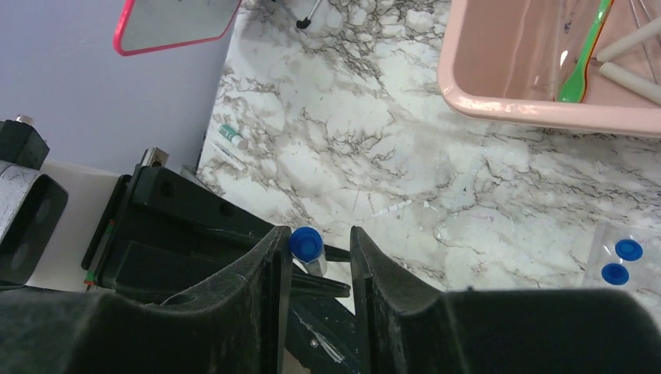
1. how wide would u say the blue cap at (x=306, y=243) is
1.4cm.
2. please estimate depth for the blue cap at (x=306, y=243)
12.9cm.
